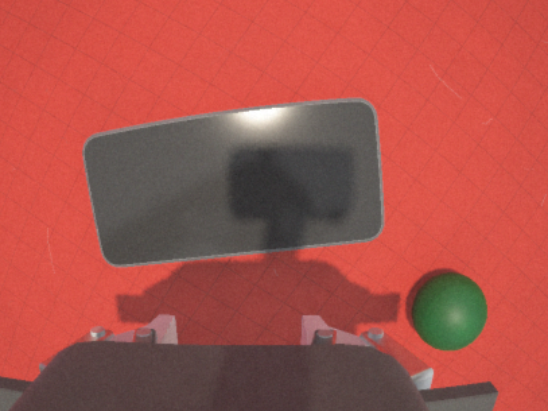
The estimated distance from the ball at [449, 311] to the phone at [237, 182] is eleven centimetres.
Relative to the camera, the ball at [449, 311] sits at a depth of seventeen centimetres.
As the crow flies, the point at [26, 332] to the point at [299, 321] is seventeen centimetres.
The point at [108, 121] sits eighteen centimetres from the camera.
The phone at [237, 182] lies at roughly eighteen centimetres from the camera.
